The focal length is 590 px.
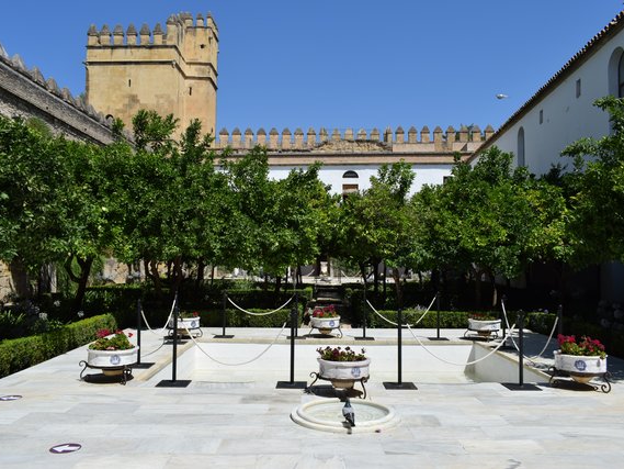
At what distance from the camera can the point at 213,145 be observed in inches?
1542

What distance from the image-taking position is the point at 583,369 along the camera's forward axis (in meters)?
9.02

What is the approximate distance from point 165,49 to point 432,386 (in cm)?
3503

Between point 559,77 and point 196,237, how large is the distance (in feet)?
44.4

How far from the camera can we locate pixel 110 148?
16.4 meters

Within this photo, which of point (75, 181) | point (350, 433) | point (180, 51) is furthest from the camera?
point (180, 51)

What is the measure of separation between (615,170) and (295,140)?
1195 inches

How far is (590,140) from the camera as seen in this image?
12742 millimetres

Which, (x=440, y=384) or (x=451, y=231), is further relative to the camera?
(x=451, y=231)

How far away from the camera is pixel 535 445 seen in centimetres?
617

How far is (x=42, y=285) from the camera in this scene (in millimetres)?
19856

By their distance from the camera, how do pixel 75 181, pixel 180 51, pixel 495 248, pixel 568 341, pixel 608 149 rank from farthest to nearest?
1. pixel 180 51
2. pixel 495 248
3. pixel 75 181
4. pixel 608 149
5. pixel 568 341

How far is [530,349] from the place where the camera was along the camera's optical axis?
1358cm

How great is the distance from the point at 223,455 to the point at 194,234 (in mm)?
10223

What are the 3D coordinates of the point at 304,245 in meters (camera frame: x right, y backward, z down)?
(-0.23, -17.58, 0.33)

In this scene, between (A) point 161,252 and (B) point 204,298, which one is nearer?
(A) point 161,252

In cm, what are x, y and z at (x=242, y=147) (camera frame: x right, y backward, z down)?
(-444, -3803, -556)

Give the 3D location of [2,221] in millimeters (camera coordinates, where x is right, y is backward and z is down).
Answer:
(-5158, -9901, -220)

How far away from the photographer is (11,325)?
1188 cm

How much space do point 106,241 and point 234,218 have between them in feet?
11.1

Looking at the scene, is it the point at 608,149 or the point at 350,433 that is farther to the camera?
the point at 608,149

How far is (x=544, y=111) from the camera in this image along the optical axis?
22381 mm

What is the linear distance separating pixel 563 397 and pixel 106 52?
38423 mm
